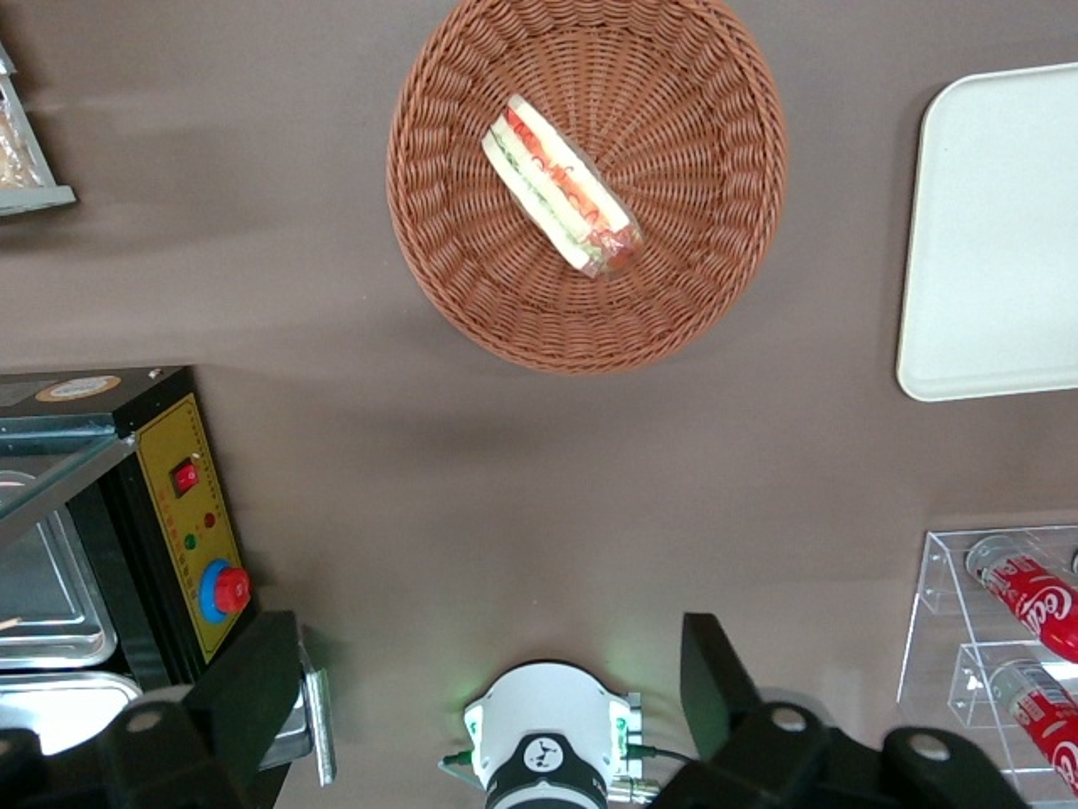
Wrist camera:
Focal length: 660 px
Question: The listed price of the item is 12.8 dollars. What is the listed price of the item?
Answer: The listed price is 12.8 dollars.

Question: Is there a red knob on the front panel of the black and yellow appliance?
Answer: Yes, there is.

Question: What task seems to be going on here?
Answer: A robot handling food items

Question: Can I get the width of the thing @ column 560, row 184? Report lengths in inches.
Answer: 2.0 inches.

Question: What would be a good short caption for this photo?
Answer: Robot workspace with food and drinks

